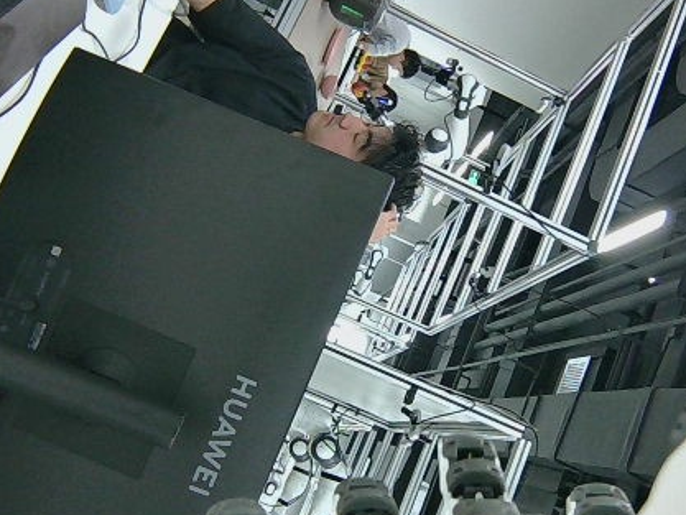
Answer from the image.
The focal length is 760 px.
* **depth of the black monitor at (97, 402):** 23.0 inches.
